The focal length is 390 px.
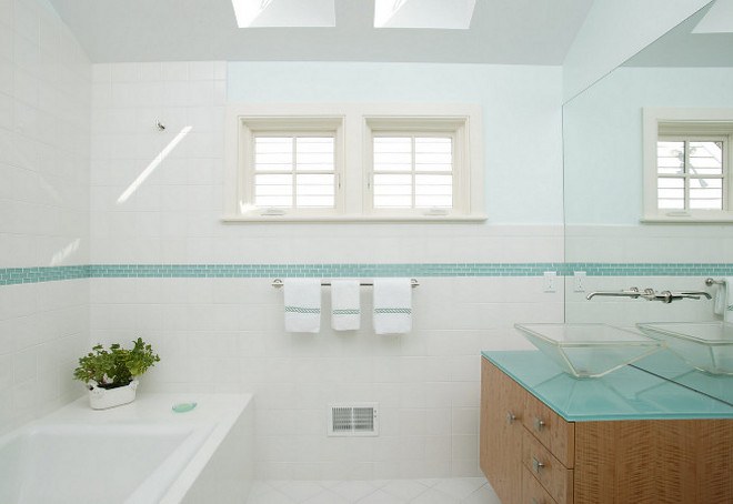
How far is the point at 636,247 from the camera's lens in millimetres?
1711

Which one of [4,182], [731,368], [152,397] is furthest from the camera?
[152,397]

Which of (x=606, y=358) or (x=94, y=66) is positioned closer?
(x=606, y=358)

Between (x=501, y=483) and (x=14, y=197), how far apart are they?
7.95ft

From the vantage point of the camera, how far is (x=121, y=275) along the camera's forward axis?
2139mm

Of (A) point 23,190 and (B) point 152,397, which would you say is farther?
(B) point 152,397

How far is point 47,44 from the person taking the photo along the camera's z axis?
184 centimetres

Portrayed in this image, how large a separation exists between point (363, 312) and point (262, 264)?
62 cm

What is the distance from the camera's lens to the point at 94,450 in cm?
168

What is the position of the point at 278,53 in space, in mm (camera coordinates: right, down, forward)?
(-479, -1076, 2111)

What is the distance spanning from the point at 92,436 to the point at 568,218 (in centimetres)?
255

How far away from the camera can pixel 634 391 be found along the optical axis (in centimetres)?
137

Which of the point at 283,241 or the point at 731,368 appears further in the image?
the point at 283,241

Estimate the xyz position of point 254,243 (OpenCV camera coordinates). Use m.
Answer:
(-0.61, -0.05, 2.14)

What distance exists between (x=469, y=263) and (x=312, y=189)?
0.99 meters

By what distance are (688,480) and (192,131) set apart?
99.8 inches

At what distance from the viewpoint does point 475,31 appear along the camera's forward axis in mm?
2025

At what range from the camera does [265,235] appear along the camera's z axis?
2.14 m

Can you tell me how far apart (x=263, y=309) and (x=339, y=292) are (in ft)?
1.48

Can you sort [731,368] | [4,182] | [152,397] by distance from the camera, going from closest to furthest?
[731,368] < [4,182] < [152,397]

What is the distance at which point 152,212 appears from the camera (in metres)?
2.14

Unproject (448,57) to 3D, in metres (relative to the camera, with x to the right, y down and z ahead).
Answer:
(0.45, -1.07, 2.14)

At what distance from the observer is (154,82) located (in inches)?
84.3
